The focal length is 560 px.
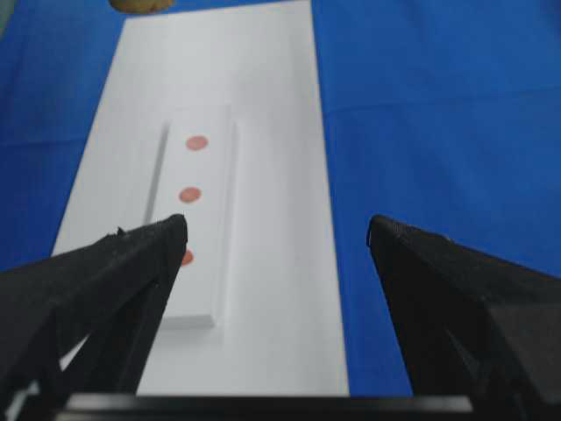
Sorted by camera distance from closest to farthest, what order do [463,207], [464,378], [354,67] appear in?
[464,378]
[463,207]
[354,67]

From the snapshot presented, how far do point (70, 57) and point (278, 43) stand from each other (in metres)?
0.24

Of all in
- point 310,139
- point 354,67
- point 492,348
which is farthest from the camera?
point 354,67

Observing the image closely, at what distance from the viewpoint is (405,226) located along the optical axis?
148 mm

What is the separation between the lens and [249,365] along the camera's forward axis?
1.227ft

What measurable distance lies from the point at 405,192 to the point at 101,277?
38.2 centimetres

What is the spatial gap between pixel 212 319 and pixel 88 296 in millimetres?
289

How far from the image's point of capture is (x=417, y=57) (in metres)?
0.58

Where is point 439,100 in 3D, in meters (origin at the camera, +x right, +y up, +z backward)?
(0.161, 0.102, -0.531)

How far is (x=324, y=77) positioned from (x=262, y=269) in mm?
240

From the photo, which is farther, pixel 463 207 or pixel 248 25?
pixel 248 25

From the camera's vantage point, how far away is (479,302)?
0.09 meters

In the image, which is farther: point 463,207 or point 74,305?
point 463,207

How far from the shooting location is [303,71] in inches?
22.72

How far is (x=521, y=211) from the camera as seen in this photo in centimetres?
43.7

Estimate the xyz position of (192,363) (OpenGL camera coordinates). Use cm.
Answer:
(-5.3, -10.5, -37.9)

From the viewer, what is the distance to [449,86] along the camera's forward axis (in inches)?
21.37

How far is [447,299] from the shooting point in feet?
0.35

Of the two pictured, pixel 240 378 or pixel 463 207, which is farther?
pixel 463 207

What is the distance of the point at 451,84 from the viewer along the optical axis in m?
0.54

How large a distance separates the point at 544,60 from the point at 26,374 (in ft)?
1.92

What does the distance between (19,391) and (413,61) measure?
0.55m

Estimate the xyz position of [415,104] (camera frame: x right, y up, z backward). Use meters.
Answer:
(0.138, 0.098, -0.531)
